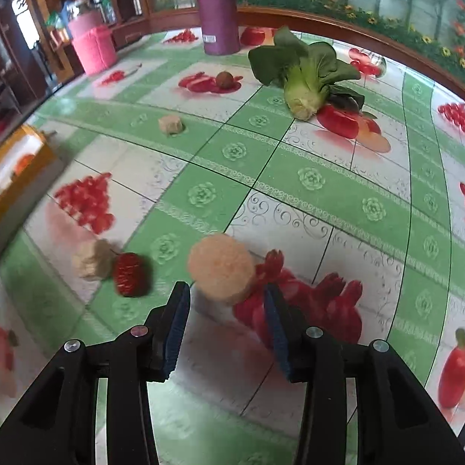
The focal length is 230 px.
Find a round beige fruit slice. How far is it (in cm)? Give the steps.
Position in the image: (221, 272)
Edges: (197, 287), (248, 250)
Apparent size = √((248 − 197)² + (287 − 250)²) = 63 px
Physical size ≈ 3.3 cm
Depth = focal length × physical size / apparent size = 230 × 3.3 / 63 = 12.0 cm
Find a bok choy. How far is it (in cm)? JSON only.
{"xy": [303, 78], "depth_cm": 18.6}
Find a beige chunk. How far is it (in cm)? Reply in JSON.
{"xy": [93, 259], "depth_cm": 12.7}
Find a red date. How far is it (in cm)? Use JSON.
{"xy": [129, 274], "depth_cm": 12.9}
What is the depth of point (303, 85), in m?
0.186
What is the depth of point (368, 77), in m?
0.257
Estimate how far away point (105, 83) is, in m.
0.306
